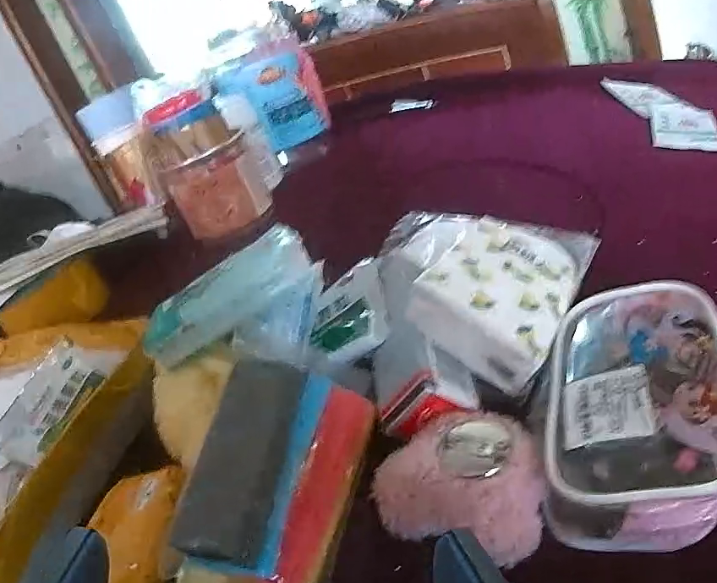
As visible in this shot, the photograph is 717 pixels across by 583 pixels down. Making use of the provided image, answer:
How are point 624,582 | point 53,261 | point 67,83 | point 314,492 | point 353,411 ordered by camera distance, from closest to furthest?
point 624,582 < point 314,492 < point 353,411 < point 53,261 < point 67,83

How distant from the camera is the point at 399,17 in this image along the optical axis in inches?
44.47

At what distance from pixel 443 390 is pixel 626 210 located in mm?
213

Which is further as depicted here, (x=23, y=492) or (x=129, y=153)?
(x=129, y=153)

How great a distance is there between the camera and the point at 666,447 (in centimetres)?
12.9

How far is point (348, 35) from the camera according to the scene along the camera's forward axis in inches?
44.84

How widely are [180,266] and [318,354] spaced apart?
263 mm

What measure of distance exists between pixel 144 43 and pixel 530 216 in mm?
1622

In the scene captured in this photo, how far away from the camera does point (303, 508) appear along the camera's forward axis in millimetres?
154

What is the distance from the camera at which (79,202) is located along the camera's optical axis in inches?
65.83

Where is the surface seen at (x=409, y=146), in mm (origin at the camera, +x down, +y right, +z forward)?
(-147, 54, 512)

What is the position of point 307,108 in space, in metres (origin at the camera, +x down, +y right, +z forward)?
(-0.207, -0.050, 0.560)

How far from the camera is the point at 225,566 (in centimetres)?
13.4

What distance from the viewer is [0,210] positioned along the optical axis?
123.2cm

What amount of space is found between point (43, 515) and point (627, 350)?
241 mm

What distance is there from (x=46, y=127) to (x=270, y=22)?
144.1 centimetres

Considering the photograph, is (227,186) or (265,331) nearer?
(265,331)

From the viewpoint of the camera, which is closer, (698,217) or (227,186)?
(698,217)

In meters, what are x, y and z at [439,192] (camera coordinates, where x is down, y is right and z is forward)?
(-0.077, 0.063, 0.396)

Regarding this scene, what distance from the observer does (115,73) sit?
4.647 ft

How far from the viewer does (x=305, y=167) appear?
0.552 m

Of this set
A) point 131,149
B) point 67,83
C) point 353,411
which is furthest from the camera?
point 67,83

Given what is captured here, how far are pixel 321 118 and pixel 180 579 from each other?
0.534m
